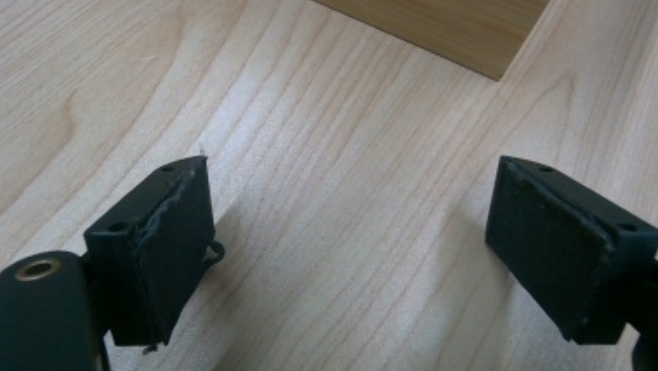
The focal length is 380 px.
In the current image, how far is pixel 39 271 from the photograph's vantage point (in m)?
0.059

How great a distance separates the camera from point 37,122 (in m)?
0.116

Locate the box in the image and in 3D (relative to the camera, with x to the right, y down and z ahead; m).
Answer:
(441, 16), at (0.035, -0.053, 0.118)

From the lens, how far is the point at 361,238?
0.334ft

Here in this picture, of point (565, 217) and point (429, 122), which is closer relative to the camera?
point (565, 217)

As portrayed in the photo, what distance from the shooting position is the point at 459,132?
0.117 m

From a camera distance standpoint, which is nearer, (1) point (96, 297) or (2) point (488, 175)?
(1) point (96, 297)

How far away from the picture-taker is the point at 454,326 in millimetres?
92

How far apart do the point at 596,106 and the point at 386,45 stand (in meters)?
0.071

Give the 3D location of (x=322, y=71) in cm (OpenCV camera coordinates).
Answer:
(-0.2, -3.8, 12.6)

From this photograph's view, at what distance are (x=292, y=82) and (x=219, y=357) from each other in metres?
0.085

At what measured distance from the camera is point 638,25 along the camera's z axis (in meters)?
0.138

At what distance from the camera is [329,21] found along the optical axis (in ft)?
0.448

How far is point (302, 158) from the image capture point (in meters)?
0.112

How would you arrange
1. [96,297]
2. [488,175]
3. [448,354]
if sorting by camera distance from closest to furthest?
[96,297], [448,354], [488,175]

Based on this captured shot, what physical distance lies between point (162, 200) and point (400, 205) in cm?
6.3

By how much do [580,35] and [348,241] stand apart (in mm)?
115

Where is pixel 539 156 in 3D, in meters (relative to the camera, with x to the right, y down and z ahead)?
(0.063, -0.009, 0.114)
